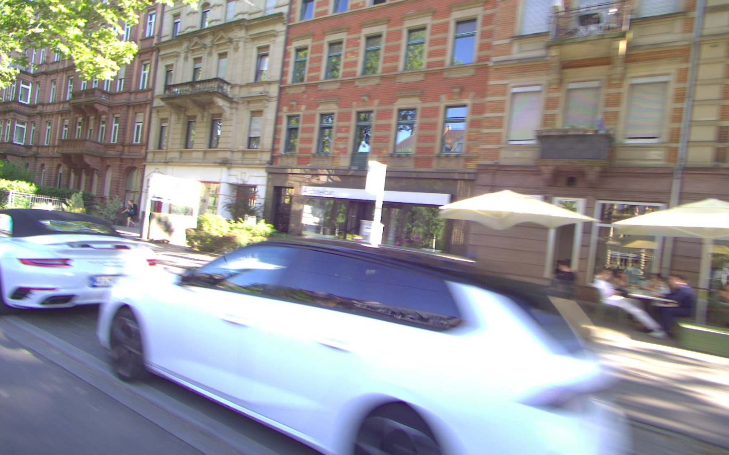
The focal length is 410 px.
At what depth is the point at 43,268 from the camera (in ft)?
16.1

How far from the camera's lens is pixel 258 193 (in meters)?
22.4

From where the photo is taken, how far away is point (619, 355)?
620 cm

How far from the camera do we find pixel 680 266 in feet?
39.3

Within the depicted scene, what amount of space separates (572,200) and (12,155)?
4748cm

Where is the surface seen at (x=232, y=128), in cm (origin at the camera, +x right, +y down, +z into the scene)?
(-757, -546, 2383)

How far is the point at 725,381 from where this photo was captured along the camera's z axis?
5403mm

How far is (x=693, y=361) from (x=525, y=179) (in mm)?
9300

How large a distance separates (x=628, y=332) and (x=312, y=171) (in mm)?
15234

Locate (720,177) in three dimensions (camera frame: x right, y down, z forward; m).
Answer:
(10.45, -1.40, 11.60)

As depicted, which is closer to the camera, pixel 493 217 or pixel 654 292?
pixel 654 292

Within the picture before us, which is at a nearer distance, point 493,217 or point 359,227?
point 493,217

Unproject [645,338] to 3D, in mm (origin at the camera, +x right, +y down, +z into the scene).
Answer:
(5664, 2147, 7906)

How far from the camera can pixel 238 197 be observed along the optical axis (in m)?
24.5

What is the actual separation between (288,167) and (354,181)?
4304 millimetres

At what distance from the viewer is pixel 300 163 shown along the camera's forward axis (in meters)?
21.1

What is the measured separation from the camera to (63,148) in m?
32.7

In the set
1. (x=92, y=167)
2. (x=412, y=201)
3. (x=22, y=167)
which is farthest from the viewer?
(x=22, y=167)

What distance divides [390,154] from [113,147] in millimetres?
23867

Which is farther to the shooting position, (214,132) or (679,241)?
(214,132)

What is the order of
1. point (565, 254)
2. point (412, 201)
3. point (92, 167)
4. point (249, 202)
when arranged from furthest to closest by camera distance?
point (92, 167) > point (249, 202) > point (565, 254) > point (412, 201)

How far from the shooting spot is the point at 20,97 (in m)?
40.9

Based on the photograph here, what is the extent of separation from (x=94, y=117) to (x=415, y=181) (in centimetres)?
2863
